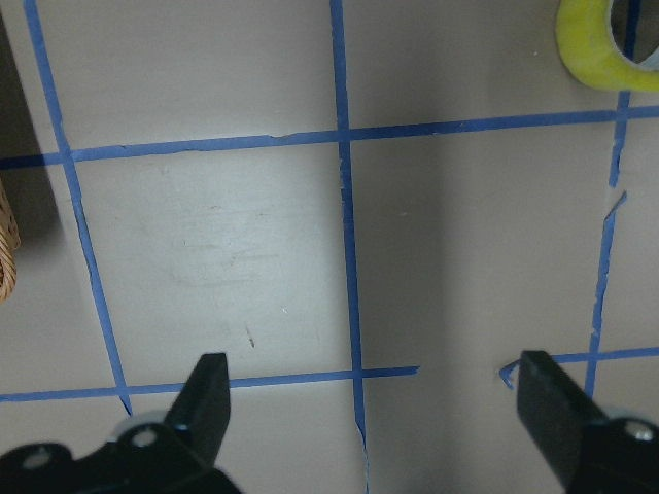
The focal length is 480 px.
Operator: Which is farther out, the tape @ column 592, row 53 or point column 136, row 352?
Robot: Point column 136, row 352
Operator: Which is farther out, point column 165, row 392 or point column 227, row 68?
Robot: Point column 165, row 392
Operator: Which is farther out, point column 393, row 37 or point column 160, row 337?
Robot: Point column 160, row 337
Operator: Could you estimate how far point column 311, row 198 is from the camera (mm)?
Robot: Approx. 430 mm
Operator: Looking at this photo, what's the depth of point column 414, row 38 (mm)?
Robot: Approx. 390 mm
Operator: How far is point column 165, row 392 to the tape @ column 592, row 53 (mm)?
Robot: Approx. 487 mm
